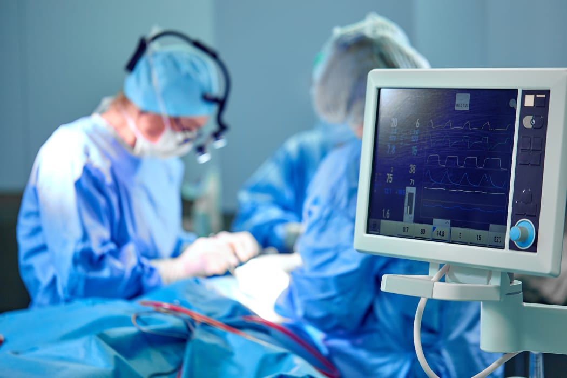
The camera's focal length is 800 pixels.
<question>How far away does the headband of surgical headlight near column 178, row 83 sit from the point where this was shot in feet? Reply in plain English.</question>
<answer>Roughly 5.4 ft from the viewpoint.</answer>
<question>What's the biggest dimension of the headband of surgical headlight near column 178, row 83 in feet? Reply in plain English.</question>
<answer>It's about 0.8 ft long.</answer>
<question>is the headband of surgical headlight near column 178, row 83 over 0.37 ft wide</question>
<answer>Yes.</answer>
<question>How much distance separates the camera from the surgical mask near column 162, row 143 in feet? Reply in plain English.</question>
<answer>Approximately 5.6 ft.</answer>
